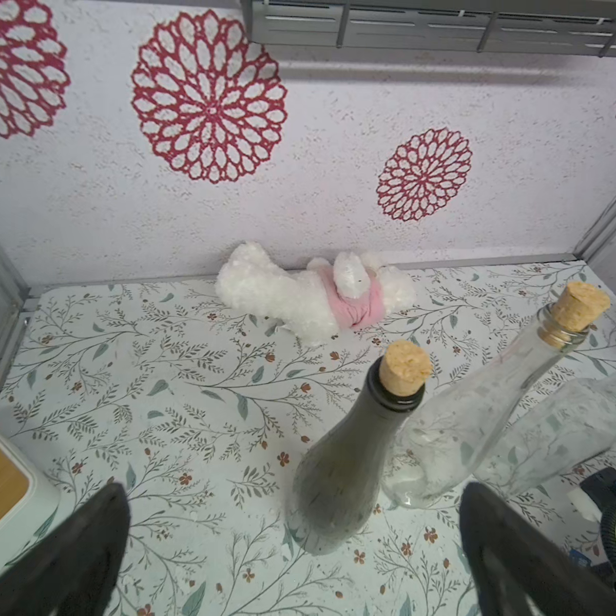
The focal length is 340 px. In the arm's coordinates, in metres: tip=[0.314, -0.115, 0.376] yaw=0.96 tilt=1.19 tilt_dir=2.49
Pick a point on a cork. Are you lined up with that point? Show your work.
Cork: at (406, 366)
Going straight down, the gripper lands at: (272, 591)
Error right in the image ≈ 0.053 m
Error up in the image ≈ 0.060 m
Image right, in the arm's axes = (cos(yaw), sin(yaw)) = (cos(0.96), sin(0.96)) = (0.574, 0.819)
Image up, in the arm's axes = (-sin(yaw), cos(yaw)) = (-0.819, 0.574)
Move = error right × image right + error up × image up = 0.053 × (0.574, 0.819) + 0.060 × (-0.819, 0.574) = (-0.019, 0.078) m
Target = tip + move = (0.314, -0.115) + (-0.019, 0.078) = (0.295, -0.037) m
Length of the move = √((-0.019)² + 0.078²) = 0.080 m
Lined up (within 0.02 m)? 0.080 ≥ 0.02, so no
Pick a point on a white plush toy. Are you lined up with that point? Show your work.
White plush toy: at (324, 300)
Going straight down, the gripper lands at: (272, 591)
Error right in the image ≈ 0.060 m
Error up in the image ≈ 0.310 m
Image right, in the arm's axes = (cos(yaw), sin(yaw)) = (cos(0.96), sin(0.96)) = (0.574, 0.819)
Image up, in the arm's axes = (-sin(yaw), cos(yaw)) = (-0.819, 0.574)
Move = error right × image right + error up × image up = 0.060 × (0.574, 0.819) + 0.310 × (-0.819, 0.574) = (-0.219, 0.227) m
Target = tip + move = (0.314, -0.115) + (-0.219, 0.227) = (0.095, 0.112) m
Length of the move = √((-0.219)² + 0.227²) = 0.315 m
Lined up (within 0.02 m)? 0.315 ≥ 0.02, so no
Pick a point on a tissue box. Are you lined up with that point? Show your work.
Tissue box: at (6, 516)
Going straight down, the gripper lands at: (272, 591)
Error right in the image ≈ -0.268 m
Error up in the image ≈ 0.053 m
Image right, in the arm's axes = (cos(yaw), sin(yaw)) = (cos(0.96), sin(0.96)) = (0.574, 0.819)
Image up, in the arm's axes = (-sin(yaw), cos(yaw)) = (-0.819, 0.574)
Move = error right × image right + error up × image up = -0.268 × (0.574, 0.819) + 0.053 × (-0.819, 0.574) = (-0.197, -0.189) m
Target = tip + move = (0.314, -0.115) + (-0.197, -0.189) = (0.117, -0.304) m
Length of the move = √((-0.197)² + (-0.189)²) = 0.273 m
Lined up (within 0.02 m)? 0.273 ≥ 0.02, so no
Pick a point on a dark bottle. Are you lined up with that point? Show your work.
Dark bottle: at (338, 473)
Going straight down, the gripper lands at: (272, 591)
Error right in the image ≈ 0.042 m
Error up in the image ≈ 0.054 m
Image right, in the arm's axes = (cos(yaw), sin(yaw)) = (cos(0.96), sin(0.96)) = (0.574, 0.819)
Image up, in the arm's axes = (-sin(yaw), cos(yaw)) = (-0.819, 0.574)
Move = error right × image right + error up × image up = 0.042 × (0.574, 0.819) + 0.054 × (-0.819, 0.574) = (-0.020, 0.065) m
Target = tip + move = (0.314, -0.115) + (-0.020, 0.065) = (0.294, -0.050) m
Length of the move = √((-0.020)² + 0.065²) = 0.068 m
Lined up (within 0.02 m)? 0.068 ≥ 0.02, so no
